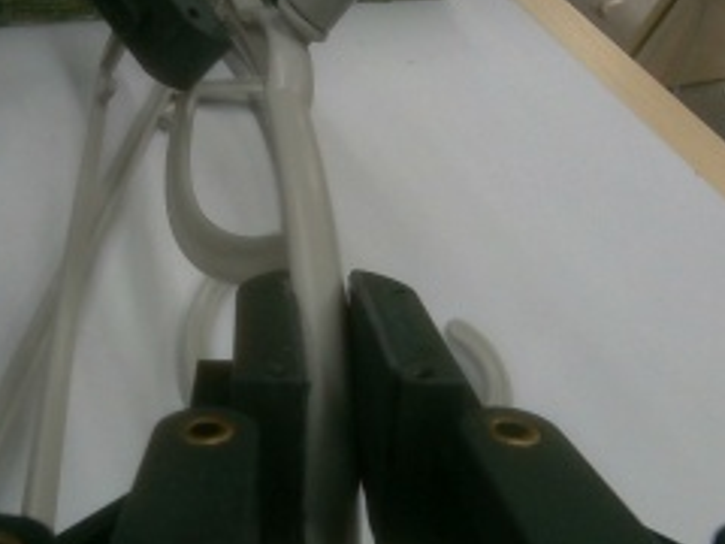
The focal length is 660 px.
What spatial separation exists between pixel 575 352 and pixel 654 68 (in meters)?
1.737

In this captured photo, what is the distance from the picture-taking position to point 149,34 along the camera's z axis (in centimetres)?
14.5

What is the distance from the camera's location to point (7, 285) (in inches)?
9.47

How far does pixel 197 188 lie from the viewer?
30.4 cm

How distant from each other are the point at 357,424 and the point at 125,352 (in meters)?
0.178

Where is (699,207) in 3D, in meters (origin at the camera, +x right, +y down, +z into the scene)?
(0.195, -0.038, 0.421)

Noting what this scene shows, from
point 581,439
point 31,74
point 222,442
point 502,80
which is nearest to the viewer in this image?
point 222,442

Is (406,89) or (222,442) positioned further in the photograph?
(406,89)

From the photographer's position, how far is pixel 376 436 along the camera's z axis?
0.264ft

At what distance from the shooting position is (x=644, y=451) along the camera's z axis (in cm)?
29.3

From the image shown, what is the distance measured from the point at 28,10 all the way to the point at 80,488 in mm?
264

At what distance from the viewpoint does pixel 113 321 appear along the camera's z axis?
247 mm

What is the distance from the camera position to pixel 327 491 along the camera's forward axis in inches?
3.30

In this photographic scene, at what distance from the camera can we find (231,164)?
12.63 inches

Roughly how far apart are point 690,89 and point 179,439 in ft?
7.165

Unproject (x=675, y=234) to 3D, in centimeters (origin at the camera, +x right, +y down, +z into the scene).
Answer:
(17.1, -2.1, 39.6)

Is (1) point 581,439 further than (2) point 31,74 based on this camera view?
No
